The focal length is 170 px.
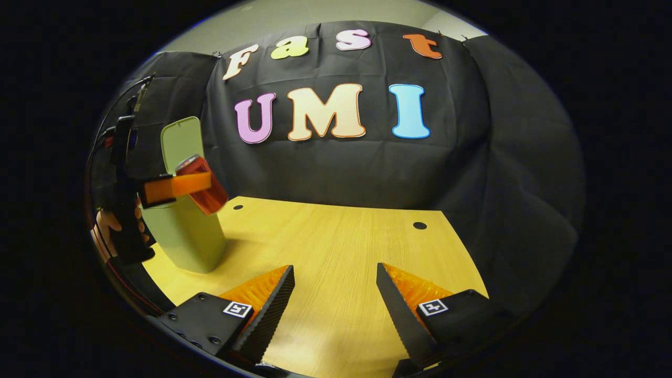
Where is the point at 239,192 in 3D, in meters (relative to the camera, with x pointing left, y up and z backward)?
(0.547, 0.085, -0.925)

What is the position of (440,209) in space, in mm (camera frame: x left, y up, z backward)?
(-499, -19, -685)

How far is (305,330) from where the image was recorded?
223 millimetres

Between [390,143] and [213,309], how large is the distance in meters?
0.726

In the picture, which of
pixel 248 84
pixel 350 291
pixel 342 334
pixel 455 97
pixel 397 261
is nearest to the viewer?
pixel 342 334

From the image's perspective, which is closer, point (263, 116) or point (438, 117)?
point (438, 117)

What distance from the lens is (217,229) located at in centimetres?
42.1

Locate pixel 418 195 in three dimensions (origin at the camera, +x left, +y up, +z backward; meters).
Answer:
(-0.376, 0.052, -0.682)

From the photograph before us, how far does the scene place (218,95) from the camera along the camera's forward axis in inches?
28.89

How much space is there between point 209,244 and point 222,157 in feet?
2.505

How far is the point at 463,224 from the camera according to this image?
0.674 metres

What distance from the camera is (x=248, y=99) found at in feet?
2.285

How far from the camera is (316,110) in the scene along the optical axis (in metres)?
0.646

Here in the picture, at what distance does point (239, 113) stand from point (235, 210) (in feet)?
2.025

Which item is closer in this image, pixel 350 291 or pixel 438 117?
pixel 350 291

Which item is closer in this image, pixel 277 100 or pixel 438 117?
pixel 438 117

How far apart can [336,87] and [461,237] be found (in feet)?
3.329

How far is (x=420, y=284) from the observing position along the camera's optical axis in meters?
0.102

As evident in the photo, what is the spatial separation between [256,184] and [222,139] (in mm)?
420

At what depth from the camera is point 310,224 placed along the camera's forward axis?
0.605 metres

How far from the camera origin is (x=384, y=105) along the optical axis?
22.54 inches

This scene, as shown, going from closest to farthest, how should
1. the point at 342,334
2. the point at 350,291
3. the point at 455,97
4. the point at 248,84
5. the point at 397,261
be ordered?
the point at 342,334
the point at 350,291
the point at 397,261
the point at 455,97
the point at 248,84

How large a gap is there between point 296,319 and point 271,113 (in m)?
0.905
